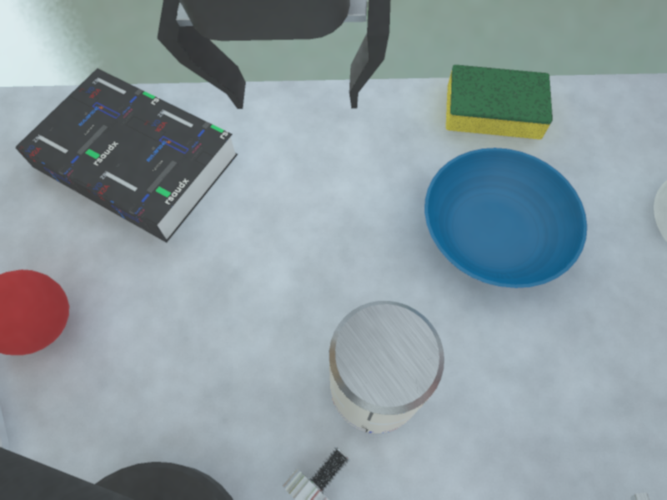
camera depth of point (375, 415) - 0.32 meters
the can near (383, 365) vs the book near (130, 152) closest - The can
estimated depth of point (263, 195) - 0.51 meters
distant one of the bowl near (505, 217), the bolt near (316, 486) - The bowl
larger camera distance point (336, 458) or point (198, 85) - Point (198, 85)
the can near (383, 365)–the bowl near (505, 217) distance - 0.24 meters
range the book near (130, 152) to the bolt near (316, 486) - 0.34 meters
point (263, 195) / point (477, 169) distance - 0.21 meters
